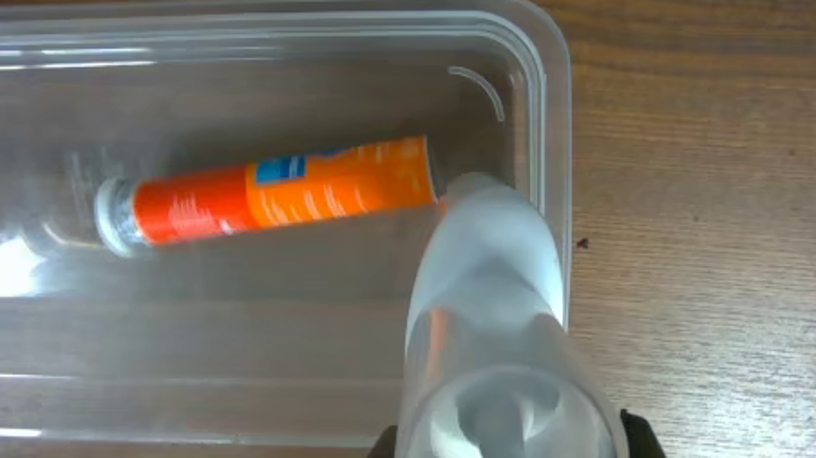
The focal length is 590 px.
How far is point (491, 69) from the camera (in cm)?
25.0
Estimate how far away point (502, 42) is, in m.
0.247
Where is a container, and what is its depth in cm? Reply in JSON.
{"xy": [225, 341], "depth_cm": 29.4}
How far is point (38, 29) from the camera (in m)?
0.258
